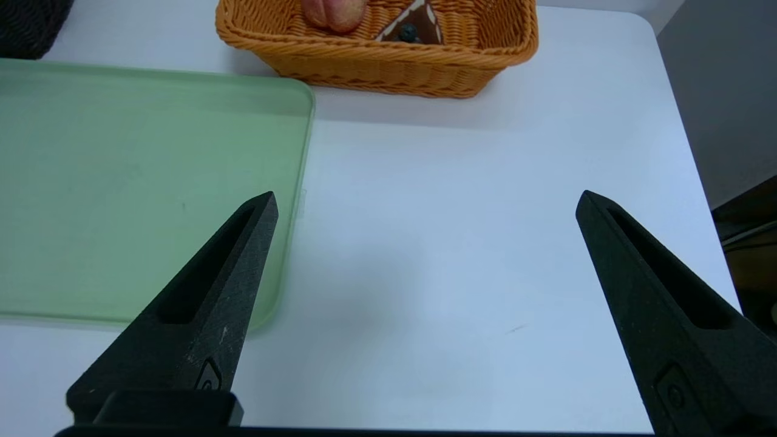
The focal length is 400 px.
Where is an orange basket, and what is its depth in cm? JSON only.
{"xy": [489, 26], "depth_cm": 43.3}
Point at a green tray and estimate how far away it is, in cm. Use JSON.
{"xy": [141, 149], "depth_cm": 38.8}
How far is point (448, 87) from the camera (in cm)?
40.8
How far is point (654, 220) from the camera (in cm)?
38.0
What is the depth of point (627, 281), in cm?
9.0
